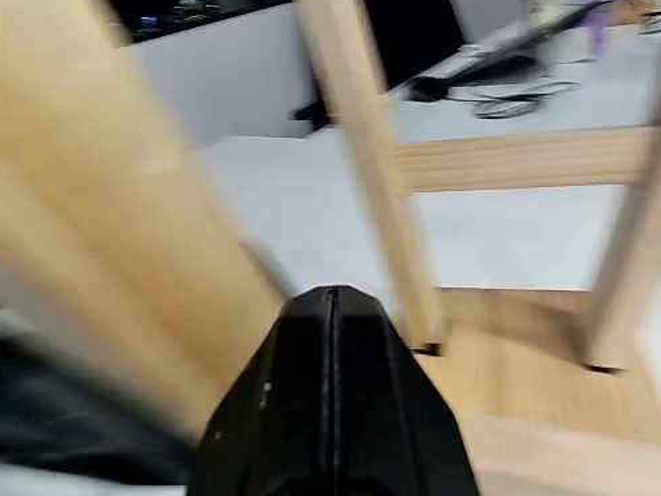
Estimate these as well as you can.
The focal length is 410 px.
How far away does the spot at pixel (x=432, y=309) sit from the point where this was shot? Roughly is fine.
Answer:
Around 26 centimeters.
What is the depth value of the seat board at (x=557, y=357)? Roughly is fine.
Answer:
Around 24 centimeters.
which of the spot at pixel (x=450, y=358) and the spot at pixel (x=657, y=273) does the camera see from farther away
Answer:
The spot at pixel (x=450, y=358).
